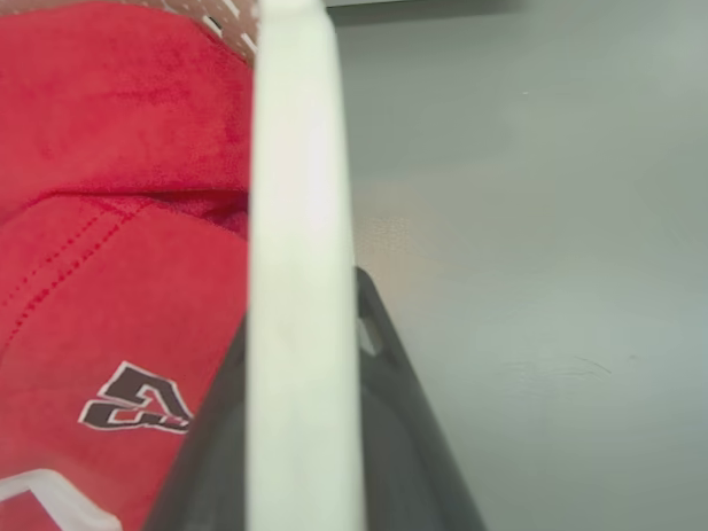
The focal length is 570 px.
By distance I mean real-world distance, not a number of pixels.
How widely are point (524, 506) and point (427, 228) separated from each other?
0.626 ft

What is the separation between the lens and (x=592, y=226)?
38.5 cm

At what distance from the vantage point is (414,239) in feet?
1.341

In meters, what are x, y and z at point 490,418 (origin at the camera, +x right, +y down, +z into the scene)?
(0.087, 0.098, 0.367)

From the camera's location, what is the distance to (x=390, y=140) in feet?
1.401

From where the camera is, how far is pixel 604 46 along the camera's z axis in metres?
0.405

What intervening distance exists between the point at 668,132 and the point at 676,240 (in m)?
0.074

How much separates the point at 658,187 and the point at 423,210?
0.154m

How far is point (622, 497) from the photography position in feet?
1.118

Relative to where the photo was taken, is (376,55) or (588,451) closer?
(588,451)

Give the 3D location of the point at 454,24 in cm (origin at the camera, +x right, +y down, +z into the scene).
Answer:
(7.5, -18.1, 43.1)

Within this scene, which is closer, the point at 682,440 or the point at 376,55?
the point at 682,440

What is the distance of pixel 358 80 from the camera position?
43.9cm

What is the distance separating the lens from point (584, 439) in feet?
1.159

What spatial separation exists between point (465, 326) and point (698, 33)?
10.04 inches

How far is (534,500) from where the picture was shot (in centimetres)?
34.9

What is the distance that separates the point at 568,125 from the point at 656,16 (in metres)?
0.098

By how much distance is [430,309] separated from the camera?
397mm

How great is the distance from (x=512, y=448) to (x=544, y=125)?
221 millimetres

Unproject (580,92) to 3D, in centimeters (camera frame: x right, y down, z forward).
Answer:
(15.8, -12.1, 40.4)
